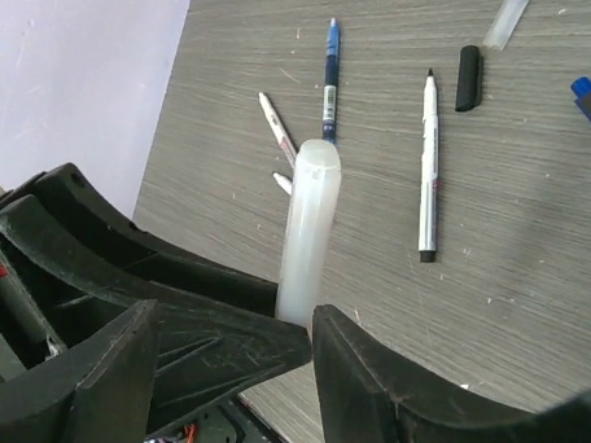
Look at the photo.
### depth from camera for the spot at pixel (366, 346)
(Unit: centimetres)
10.6

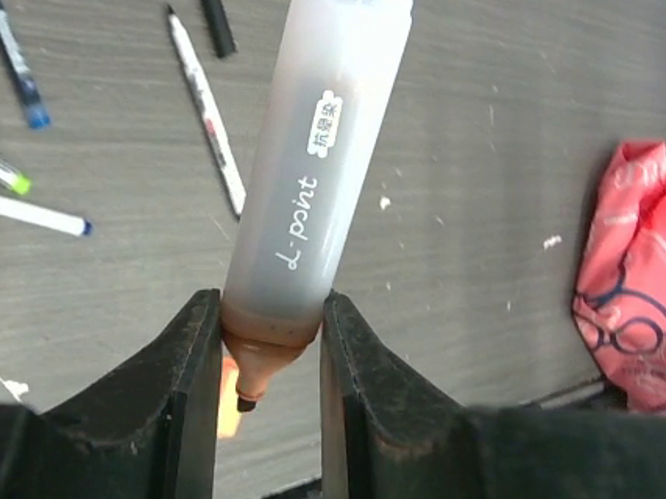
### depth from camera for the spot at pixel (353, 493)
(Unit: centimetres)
6.9

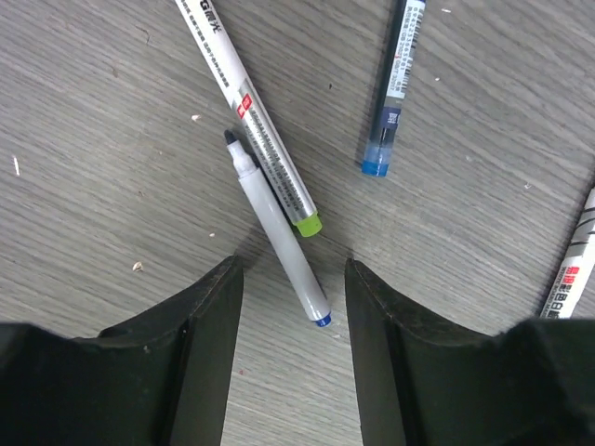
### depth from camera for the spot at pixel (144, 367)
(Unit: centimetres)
5.5

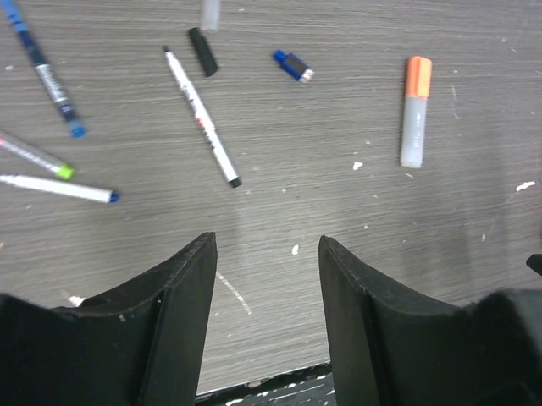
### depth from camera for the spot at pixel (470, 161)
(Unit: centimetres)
38.0

